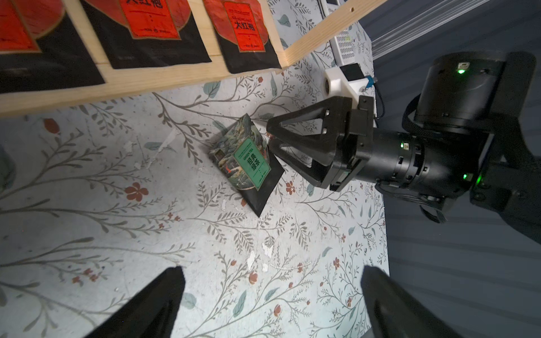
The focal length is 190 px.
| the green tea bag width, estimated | 87 mm |
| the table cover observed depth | 131 mm |
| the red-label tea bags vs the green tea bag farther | the green tea bag |
